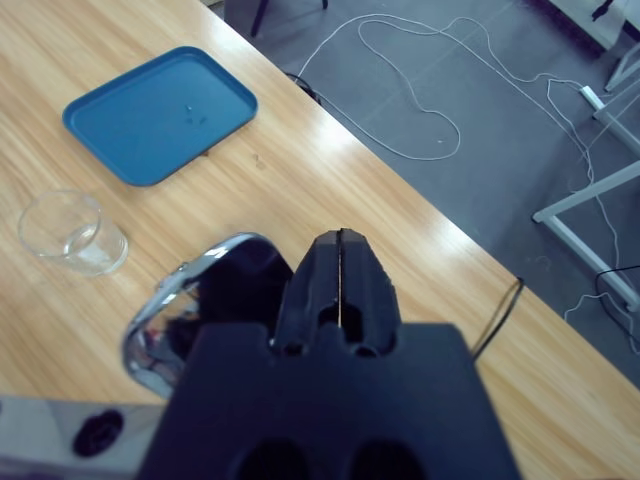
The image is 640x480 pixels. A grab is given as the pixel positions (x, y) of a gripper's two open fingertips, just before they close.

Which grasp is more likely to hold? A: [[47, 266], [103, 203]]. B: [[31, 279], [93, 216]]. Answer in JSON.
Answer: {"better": "A", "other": "finger_hits_object"}

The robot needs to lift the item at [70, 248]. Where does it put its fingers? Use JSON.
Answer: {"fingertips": [[38, 265], [100, 198]]}

